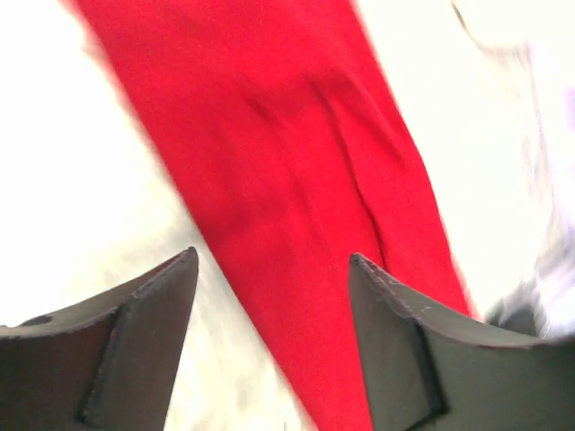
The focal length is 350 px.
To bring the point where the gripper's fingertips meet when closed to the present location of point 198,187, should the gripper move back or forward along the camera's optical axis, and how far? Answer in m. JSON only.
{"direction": "forward", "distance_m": 0.131}

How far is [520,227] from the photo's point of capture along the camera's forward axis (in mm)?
531

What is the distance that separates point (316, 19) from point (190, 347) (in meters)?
0.32

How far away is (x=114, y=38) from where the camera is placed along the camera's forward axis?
0.819 ft

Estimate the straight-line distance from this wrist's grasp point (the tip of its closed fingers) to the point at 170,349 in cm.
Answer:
5.3

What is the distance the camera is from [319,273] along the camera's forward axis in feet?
1.10

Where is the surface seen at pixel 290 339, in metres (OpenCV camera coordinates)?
(0.004, 0.111, 0.320)

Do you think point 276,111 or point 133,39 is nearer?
point 133,39

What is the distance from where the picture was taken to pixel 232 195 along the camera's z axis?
29.3cm

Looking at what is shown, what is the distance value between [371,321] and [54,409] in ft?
0.27

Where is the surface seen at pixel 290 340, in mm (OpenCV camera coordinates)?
(4, 112, 320)

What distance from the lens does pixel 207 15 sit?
0.28m

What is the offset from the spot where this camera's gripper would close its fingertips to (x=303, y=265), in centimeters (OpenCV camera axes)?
(2.2, 2.6, 17.8)

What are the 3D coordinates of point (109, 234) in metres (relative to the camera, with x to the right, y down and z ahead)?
(-0.127, 0.012, 0.250)

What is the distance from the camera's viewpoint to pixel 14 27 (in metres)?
0.23

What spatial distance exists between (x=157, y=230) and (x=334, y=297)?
0.18 metres

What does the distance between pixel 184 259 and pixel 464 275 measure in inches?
16.80

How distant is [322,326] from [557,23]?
0.61 m

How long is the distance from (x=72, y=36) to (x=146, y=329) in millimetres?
239

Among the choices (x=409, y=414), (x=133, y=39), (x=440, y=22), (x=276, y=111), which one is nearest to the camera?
(x=409, y=414)

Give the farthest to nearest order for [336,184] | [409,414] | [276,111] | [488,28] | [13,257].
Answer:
[488,28]
[336,184]
[276,111]
[13,257]
[409,414]

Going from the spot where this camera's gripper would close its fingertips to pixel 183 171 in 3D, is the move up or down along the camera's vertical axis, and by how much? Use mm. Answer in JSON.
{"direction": "up", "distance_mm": 54}

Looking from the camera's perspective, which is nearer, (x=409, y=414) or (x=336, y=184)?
(x=409, y=414)

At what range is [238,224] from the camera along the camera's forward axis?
0.30 metres

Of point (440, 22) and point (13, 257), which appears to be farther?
point (440, 22)

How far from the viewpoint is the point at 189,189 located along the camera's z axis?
277mm

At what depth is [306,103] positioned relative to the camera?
331 mm
